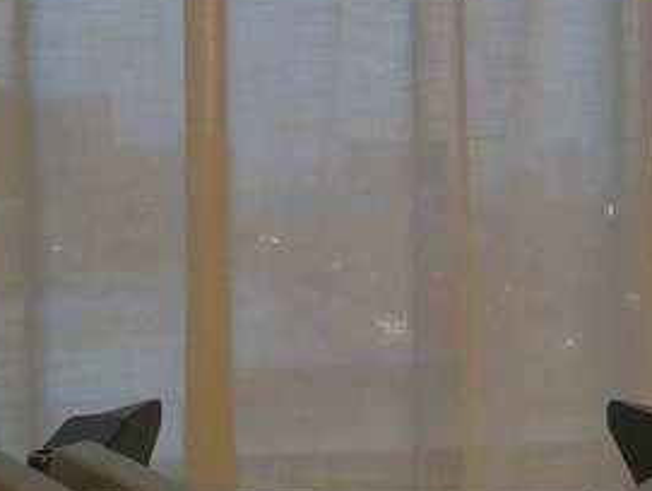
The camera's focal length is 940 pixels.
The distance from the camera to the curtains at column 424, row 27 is 111.6 cm.
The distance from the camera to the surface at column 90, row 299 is 112.9 cm.
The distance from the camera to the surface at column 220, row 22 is 111.6 cm.
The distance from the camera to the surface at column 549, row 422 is 114.5 cm.
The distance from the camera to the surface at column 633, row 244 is 114.1 cm.
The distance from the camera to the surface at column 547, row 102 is 112.7 cm.
